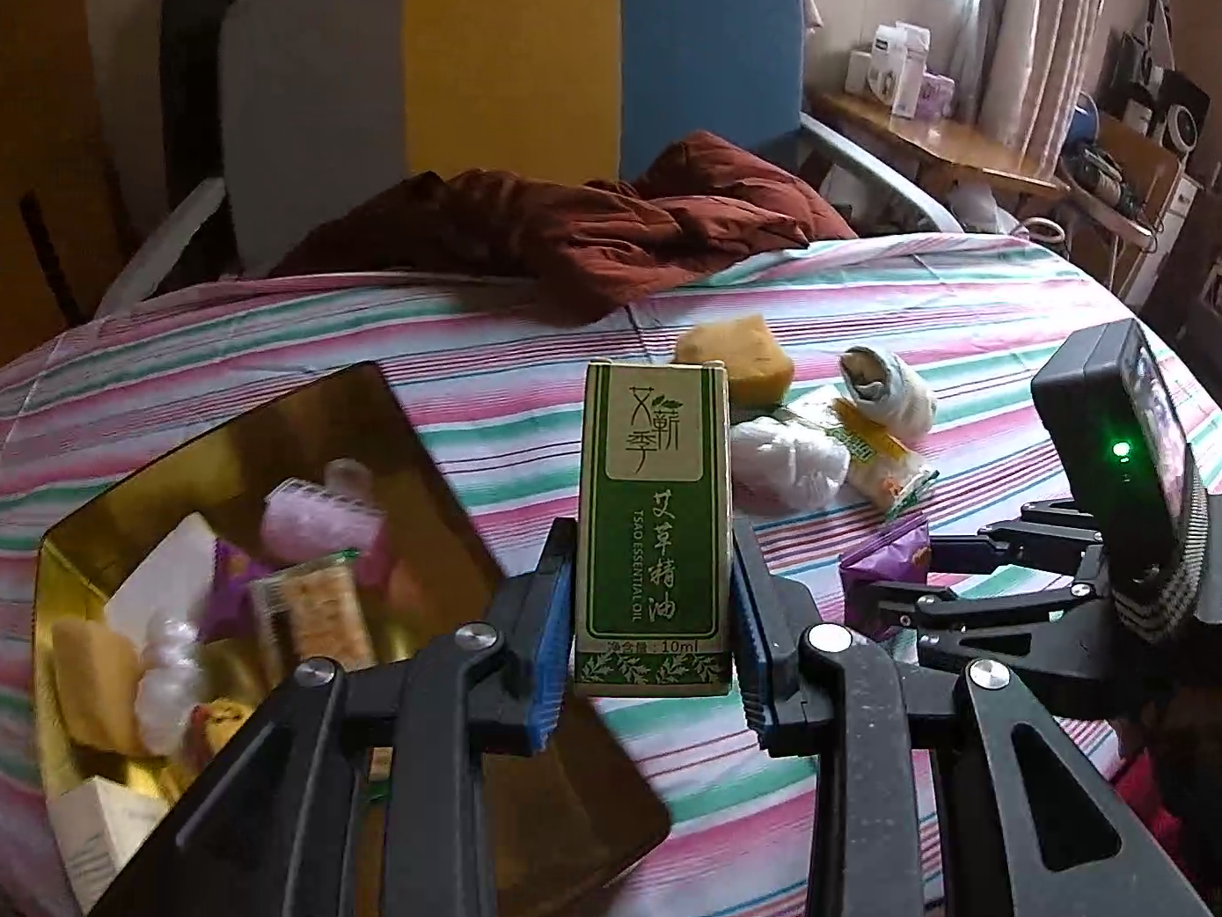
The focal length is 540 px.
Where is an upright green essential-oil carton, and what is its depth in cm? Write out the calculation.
Position in the image: (656, 524)
Opposite edges: (579, 530), (730, 531)
Span in the image = √((730 − 579)² + (531 − 530)²) = 151 px
True span ≈ 2.9 cm
Distance = focal length × true span ÷ span in the image = 540 × 2.9 ÷ 151 = 10.4 cm
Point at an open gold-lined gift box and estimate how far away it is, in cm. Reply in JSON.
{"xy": [212, 445], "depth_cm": 23.6}
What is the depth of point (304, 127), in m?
0.725
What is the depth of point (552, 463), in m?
0.304
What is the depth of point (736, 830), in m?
0.165
